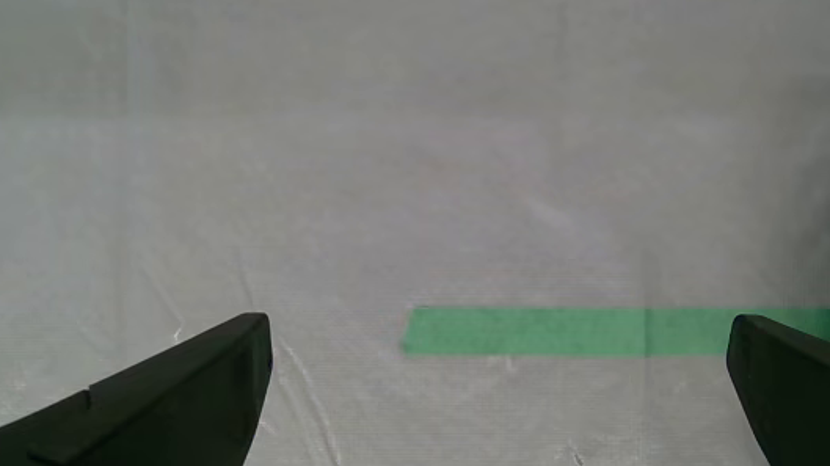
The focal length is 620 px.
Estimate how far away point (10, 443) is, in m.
0.06
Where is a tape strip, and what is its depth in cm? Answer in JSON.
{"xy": [548, 331], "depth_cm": 24.1}
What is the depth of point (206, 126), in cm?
24.2
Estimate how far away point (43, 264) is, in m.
0.24
